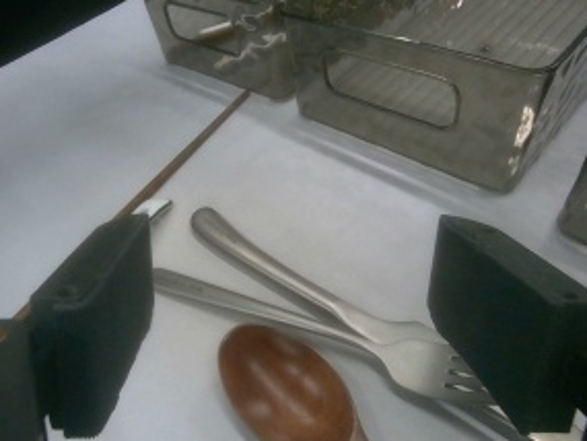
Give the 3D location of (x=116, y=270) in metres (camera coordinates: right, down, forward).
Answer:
(-0.030, 0.009, 0.075)

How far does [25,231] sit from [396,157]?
9.64 inches

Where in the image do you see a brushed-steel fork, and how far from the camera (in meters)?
[392, 353], 0.198 meters

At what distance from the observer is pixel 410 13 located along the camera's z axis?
0.38 m

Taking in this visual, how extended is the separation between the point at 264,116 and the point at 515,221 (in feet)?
0.59

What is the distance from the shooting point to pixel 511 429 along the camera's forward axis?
17.5 centimetres

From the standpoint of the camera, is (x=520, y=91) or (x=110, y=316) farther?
(x=520, y=91)

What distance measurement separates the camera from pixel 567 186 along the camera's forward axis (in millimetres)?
252

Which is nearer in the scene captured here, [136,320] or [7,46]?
[136,320]

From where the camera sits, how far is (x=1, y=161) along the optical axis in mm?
337

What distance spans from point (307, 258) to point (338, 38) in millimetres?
123

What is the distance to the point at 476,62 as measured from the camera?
20.7 cm

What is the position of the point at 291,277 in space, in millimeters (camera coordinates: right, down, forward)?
(-2, 29, 232)

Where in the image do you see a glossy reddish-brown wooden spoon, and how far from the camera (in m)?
[289, 388], 0.176 m

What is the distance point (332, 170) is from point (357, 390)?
13.6cm

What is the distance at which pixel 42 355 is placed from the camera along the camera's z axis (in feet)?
0.21

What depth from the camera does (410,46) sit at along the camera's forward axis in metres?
0.22

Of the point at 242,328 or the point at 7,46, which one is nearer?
the point at 242,328

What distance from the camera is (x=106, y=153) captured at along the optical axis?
0.33 meters
